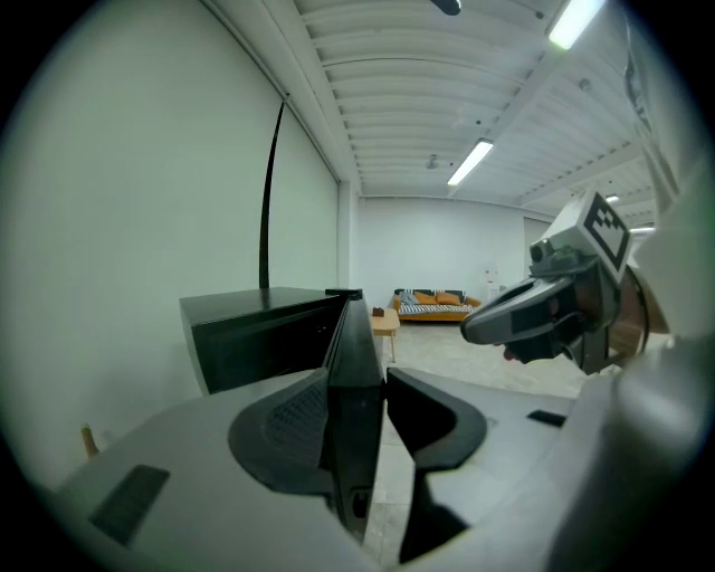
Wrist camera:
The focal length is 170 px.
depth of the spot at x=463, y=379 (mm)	1539
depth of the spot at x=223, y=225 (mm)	723
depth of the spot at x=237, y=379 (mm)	234
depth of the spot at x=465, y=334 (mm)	139
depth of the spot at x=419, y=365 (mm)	1884
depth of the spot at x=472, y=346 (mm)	2248
